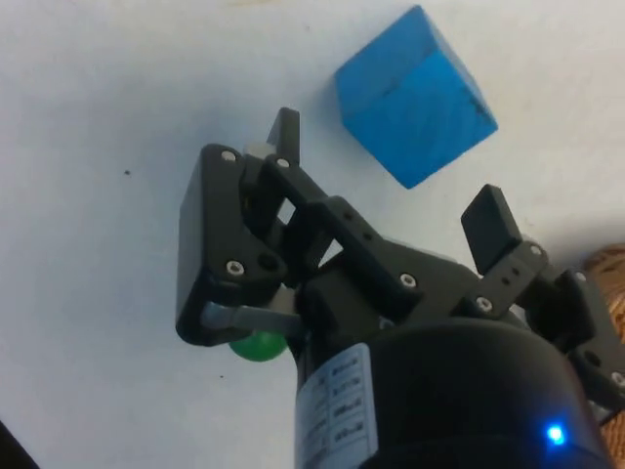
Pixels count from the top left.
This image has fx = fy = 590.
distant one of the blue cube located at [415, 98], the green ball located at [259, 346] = the green ball
